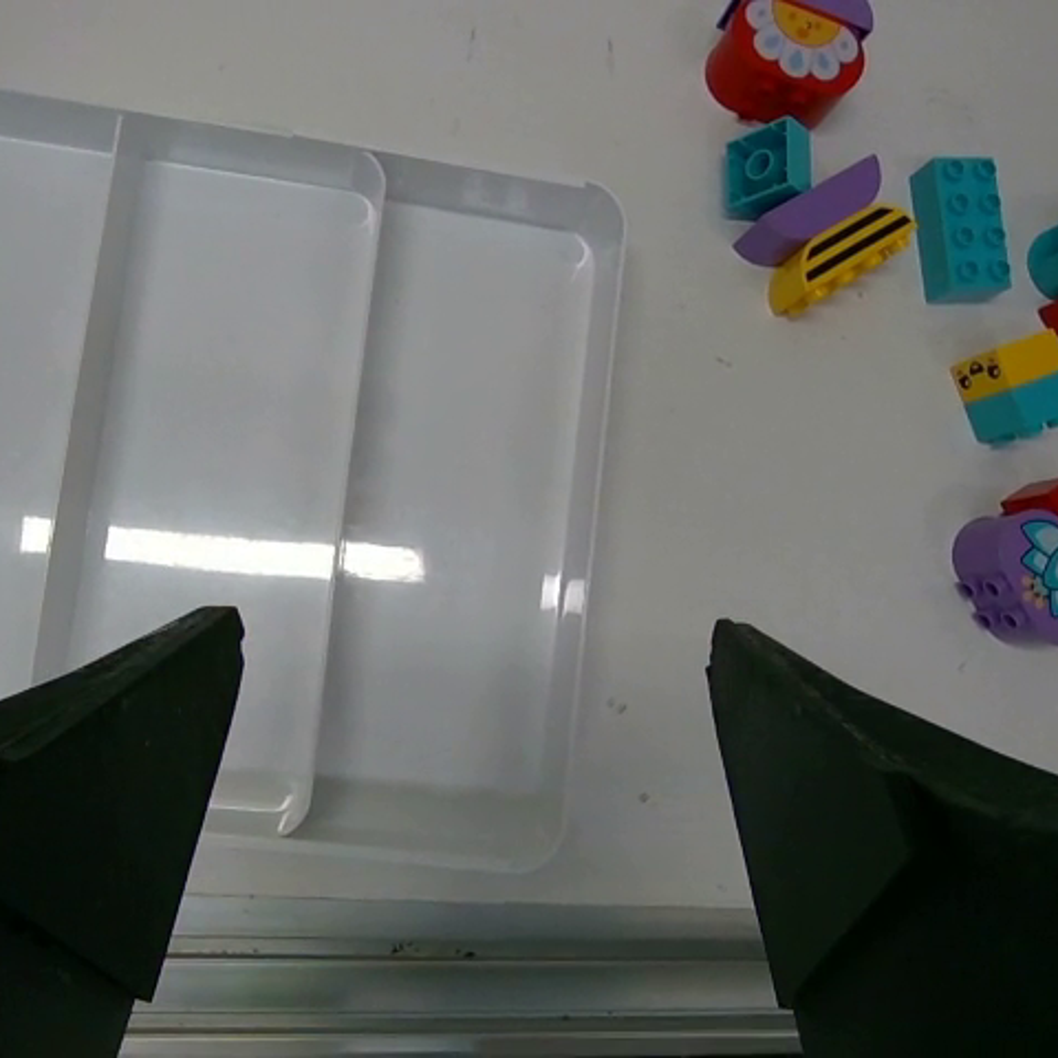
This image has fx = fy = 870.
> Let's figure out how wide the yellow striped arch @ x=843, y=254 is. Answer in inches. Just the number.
0.9
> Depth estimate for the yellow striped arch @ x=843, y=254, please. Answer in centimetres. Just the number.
37.0
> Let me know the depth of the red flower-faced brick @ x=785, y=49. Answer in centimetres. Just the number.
37.4
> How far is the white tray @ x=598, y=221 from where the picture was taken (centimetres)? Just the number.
36.3
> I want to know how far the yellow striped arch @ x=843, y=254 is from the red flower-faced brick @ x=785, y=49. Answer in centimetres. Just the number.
9.4
